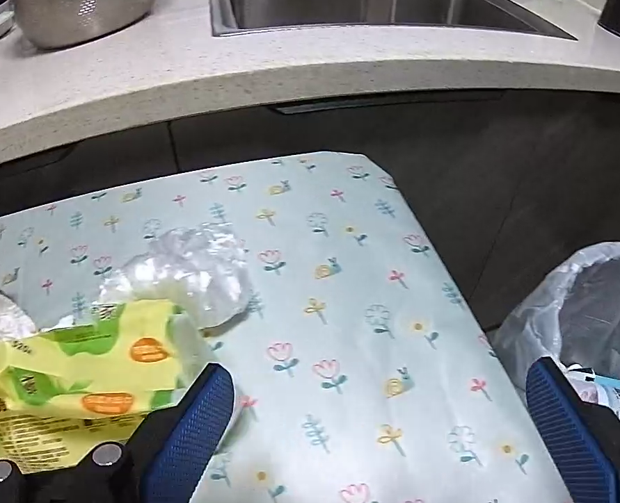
Prompt: What's the distance between point (321, 359) and the bench near (375, 454)?
Response: Around 0.068 m

Prompt: How distant is point (337, 329) from point (146, 76)?
Response: Around 0.316 m

Prompt: Relative to the camera, is the bench near (375, 454) nearer than point (146, 76)? Return a boolean.
Response: True

Prompt: Say the depth of point (111, 325).
Response: Around 0.225 m

Prompt: Find the distance between point (481, 251) and the camera.
Response: Around 0.750 m

Prompt: Q: distance between point (191, 460) and point (69, 205)?
Response: Around 0.352 m

Prompt: Which sits further from the lens, point (321, 359) or point (191, 460)?
Response: Point (321, 359)

